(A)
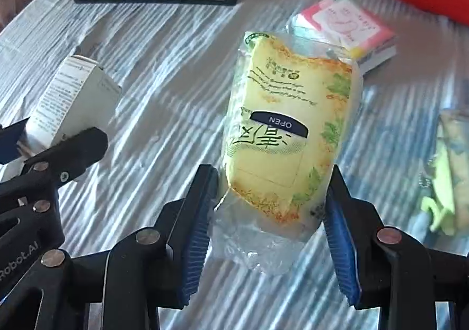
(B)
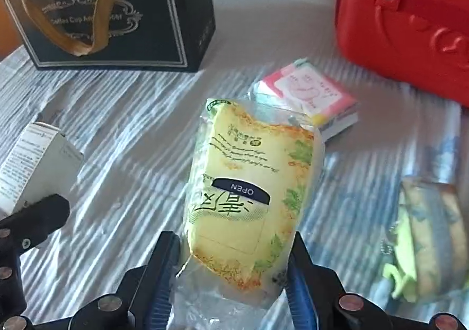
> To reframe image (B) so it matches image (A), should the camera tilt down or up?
down
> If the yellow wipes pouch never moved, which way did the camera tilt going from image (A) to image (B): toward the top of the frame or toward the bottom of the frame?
toward the top of the frame
